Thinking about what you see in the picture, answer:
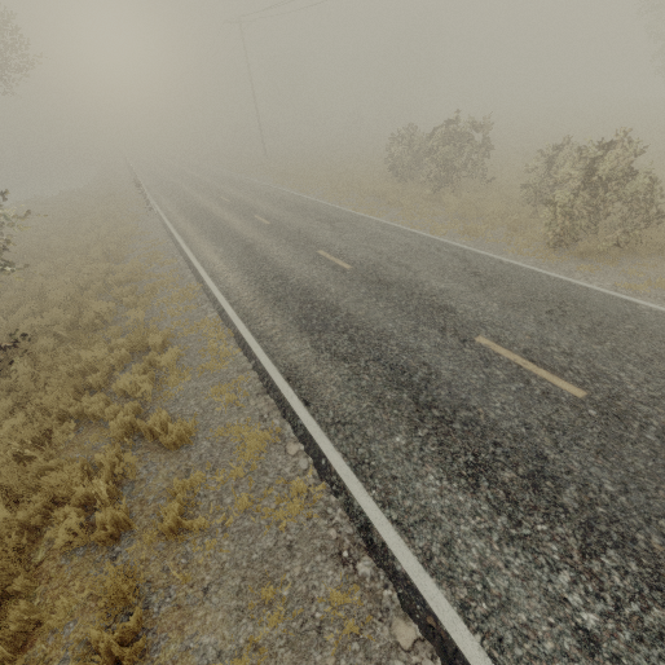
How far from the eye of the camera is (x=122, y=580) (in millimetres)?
4803

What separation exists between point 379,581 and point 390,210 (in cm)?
1621

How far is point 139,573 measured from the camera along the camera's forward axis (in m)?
5.23

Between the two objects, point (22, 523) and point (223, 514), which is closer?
point (223, 514)

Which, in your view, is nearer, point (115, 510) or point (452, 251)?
point (115, 510)

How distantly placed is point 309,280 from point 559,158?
10020 millimetres

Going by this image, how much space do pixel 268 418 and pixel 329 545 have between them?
104 inches

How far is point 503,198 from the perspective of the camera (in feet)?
56.2

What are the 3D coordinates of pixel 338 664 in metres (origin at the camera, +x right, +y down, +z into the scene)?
(0.07, 3.13, 4.07)

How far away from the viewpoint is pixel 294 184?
2745cm

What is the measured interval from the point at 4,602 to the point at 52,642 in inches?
45.8

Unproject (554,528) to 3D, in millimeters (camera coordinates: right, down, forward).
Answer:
(2453, 2147, 4541)

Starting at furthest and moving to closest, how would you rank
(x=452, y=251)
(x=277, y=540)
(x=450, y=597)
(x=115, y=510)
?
(x=452, y=251), (x=115, y=510), (x=277, y=540), (x=450, y=597)

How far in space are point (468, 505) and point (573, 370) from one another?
3208mm

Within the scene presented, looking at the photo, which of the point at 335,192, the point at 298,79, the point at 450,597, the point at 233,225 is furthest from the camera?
the point at 298,79

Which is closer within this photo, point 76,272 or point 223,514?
point 223,514

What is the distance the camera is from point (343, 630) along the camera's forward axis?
4.21 m

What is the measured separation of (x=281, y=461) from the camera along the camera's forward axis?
6.40 meters

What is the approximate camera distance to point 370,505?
5290 mm

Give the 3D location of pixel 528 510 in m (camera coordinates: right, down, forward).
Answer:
(2.28, 2.05, 4.78)
